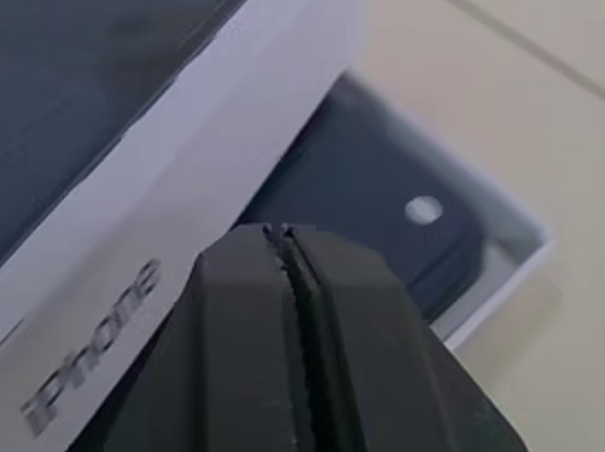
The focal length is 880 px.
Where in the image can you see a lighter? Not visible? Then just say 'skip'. skip
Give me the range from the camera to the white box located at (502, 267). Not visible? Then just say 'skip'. 7 inches
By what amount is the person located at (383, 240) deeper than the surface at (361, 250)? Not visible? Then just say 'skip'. skip
